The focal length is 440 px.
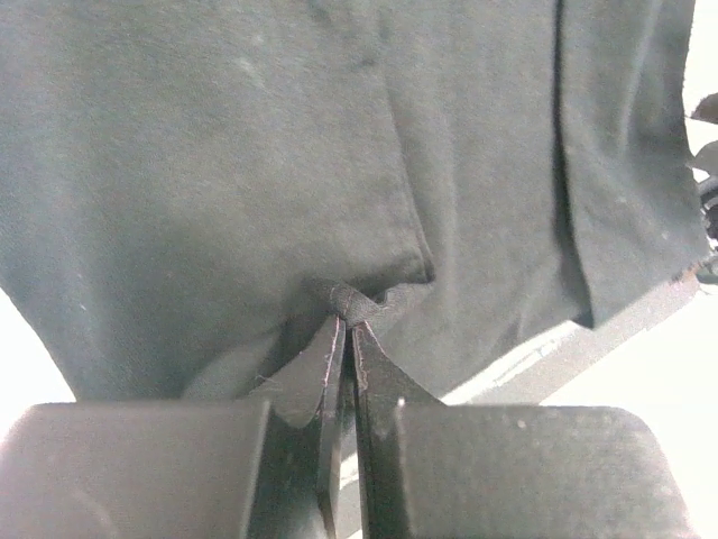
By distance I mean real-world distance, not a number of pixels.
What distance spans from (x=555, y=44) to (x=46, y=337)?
7.93 inches

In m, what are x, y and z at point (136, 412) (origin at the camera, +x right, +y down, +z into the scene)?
(-0.016, 0.010, 0.032)

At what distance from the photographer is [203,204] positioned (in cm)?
12.1

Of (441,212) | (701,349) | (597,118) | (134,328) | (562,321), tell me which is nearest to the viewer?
(134,328)

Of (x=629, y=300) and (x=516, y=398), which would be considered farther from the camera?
(x=516, y=398)

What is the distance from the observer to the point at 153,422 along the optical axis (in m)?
0.03

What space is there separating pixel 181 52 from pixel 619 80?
17.7cm

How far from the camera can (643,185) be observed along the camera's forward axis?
0.723 ft

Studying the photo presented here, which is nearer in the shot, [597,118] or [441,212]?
[441,212]

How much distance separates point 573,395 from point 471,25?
293 millimetres

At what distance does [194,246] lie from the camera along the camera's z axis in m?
0.12

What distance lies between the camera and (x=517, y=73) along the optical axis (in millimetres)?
165

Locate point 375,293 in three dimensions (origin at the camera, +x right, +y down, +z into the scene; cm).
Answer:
(0.9, 0.7, 16.3)

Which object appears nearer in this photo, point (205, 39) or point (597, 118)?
point (205, 39)

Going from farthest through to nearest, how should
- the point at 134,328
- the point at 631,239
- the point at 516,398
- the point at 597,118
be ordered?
the point at 516,398
the point at 631,239
the point at 597,118
the point at 134,328

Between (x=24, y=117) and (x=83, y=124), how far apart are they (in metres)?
0.01

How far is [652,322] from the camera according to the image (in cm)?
35.0

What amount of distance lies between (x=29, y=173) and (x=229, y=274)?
5.5 centimetres

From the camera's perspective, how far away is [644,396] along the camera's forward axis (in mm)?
428

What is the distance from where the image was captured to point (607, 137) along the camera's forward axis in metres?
0.20

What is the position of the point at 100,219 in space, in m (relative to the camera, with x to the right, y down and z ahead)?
(-0.063, -0.014, 0.110)

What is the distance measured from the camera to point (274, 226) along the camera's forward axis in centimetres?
13.4
